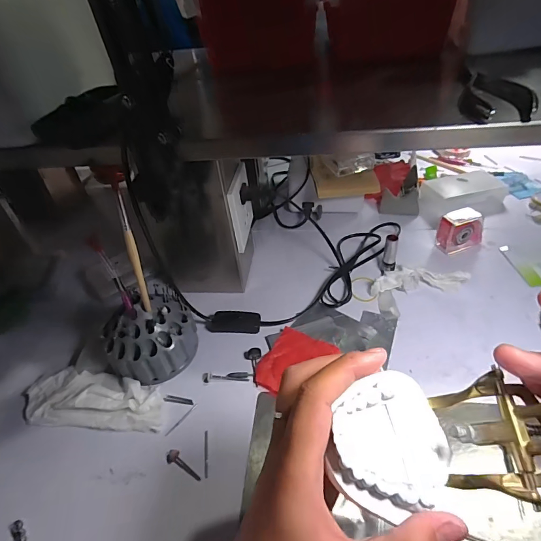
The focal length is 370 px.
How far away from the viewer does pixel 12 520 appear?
1.050 feet

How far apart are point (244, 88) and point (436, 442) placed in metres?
0.470

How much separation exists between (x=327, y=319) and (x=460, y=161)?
0.486 metres

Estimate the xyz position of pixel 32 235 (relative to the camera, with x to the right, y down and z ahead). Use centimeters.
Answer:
(-45.2, -6.6, 70.0)

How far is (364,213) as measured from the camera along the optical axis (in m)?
0.633

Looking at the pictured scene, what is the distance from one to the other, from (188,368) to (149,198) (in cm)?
20.0

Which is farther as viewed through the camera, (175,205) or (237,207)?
(237,207)

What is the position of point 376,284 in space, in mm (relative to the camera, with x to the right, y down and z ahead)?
(137, 18, 475)

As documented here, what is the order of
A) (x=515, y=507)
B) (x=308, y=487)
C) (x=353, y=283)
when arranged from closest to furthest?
(x=308, y=487), (x=515, y=507), (x=353, y=283)

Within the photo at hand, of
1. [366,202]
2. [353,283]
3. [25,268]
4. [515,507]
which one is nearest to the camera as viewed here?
[515,507]

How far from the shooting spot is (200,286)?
0.507 metres

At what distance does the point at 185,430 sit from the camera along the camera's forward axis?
374 mm

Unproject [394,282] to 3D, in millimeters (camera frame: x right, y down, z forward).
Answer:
(158, 15, 470)

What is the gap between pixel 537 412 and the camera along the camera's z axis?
19.5 centimetres

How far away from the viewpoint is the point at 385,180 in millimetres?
634

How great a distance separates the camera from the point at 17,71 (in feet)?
1.011

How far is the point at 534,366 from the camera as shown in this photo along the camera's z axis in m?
0.186

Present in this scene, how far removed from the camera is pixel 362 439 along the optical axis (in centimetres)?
20.2

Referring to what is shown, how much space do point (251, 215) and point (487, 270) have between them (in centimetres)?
32.9

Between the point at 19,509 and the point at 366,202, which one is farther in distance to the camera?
the point at 366,202

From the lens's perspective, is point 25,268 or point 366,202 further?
point 366,202

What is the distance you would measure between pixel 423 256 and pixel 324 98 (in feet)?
0.862

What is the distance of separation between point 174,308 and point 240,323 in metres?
0.083
